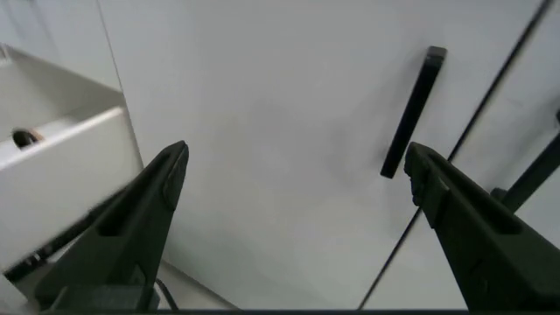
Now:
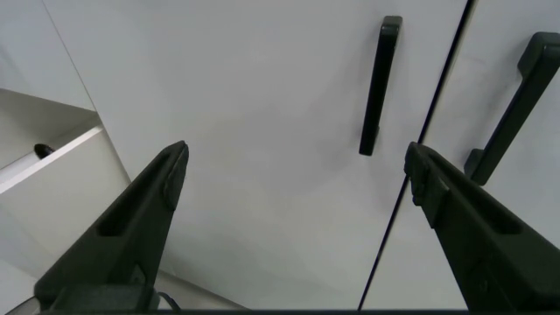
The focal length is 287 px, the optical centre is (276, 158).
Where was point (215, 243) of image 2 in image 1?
[217, 238]
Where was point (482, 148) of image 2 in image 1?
[506, 188]
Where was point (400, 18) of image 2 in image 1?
[445, 50]
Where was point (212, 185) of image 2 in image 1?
[225, 182]
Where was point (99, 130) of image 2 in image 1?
[120, 112]
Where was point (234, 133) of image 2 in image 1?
[257, 135]
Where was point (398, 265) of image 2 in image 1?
[398, 288]
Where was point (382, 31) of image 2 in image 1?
[426, 61]
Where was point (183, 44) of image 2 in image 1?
[222, 42]
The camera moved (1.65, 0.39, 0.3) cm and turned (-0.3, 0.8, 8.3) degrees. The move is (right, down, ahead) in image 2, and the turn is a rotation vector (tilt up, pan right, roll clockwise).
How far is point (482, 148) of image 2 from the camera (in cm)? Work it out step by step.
Match in image 1: (506, 188)
Lens distortion: small
Without the rotation = (506, 188) rotated by (0.3, -0.8, -8.3) degrees = (501, 153)
Disparity in x = 501 - 482 = 19 px
Pixels from centre = 501 - 276 = 225 px
Depth = (focal length * move right - pixels from centre * move ahead) / disparity = (287 * 1.65 - 225 * 0.3) / 19 = (473.55 - 67.5) / 19 = 406.05 / 19 = 21.4 cm
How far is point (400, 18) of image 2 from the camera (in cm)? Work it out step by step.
Match in image 1: (445, 50)
Lens distortion: small
Without the rotation = (445, 50) rotated by (0.3, -0.8, -8.3) degrees = (423, 26)
Disparity in x = 423 - 400 = 23 px
Pixels from centre = 423 - 276 = 147 px
Depth = (focal length * move right - pixels from centre * move ahead) / disparity = (287 * 1.65 - 147 * 0.3) / 23 = (473.55 - 44.1) / 23 = 429.45 / 23 = 18.7 cm
